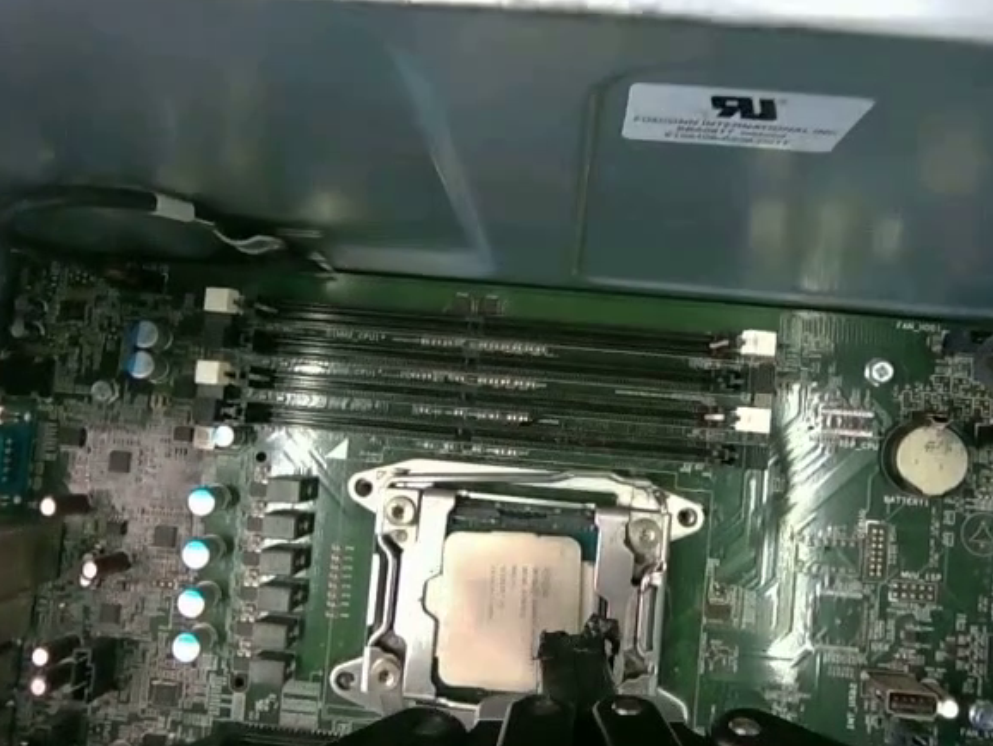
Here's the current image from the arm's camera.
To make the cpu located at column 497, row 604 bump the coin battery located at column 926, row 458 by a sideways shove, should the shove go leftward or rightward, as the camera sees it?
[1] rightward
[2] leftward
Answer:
1
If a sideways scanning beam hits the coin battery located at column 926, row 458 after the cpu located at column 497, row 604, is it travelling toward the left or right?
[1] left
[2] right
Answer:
2
